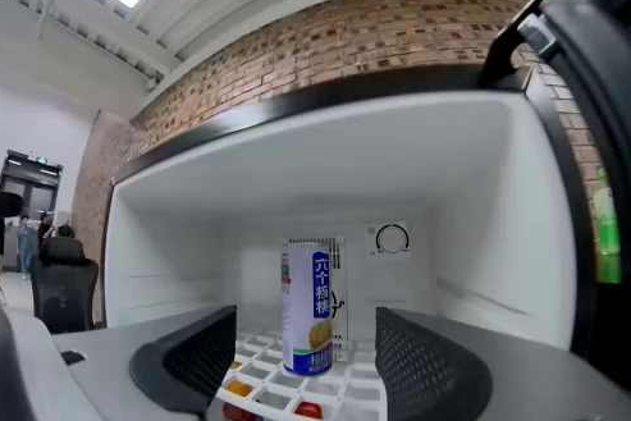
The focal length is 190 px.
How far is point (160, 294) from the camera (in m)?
0.221
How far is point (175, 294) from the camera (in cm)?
24.4
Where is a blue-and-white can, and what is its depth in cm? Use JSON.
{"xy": [309, 307], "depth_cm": 16.4}
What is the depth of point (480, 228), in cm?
11.3
